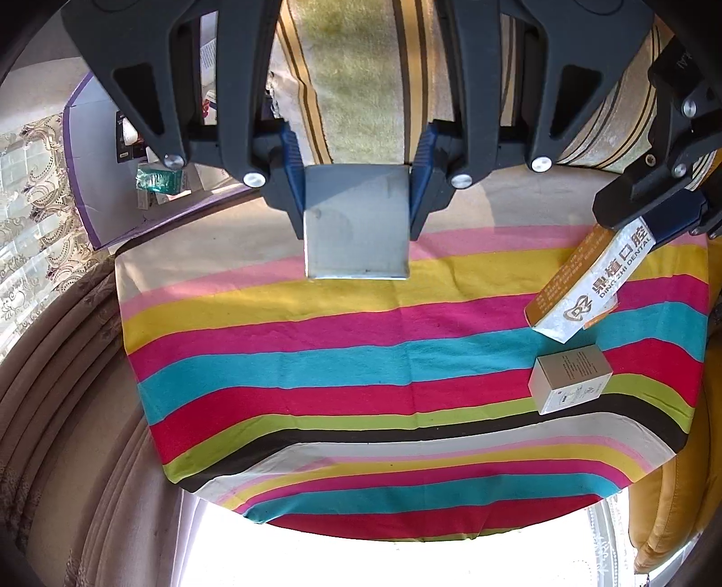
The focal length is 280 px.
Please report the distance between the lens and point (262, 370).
I'd estimate 33.1 cm.
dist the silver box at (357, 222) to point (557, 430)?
That's roughly 50.5 cm.
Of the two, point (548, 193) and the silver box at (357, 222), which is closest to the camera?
The silver box at (357, 222) is closest.
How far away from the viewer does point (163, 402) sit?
Somewhere near 31.3 cm.
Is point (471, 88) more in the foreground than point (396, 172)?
Yes
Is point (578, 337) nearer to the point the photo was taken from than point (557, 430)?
Yes
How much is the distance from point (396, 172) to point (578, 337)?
About 30.4 cm, straight-line.
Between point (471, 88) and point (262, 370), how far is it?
The distance is about 34.7 cm.
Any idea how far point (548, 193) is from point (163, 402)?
My estimate is 51.3 cm.
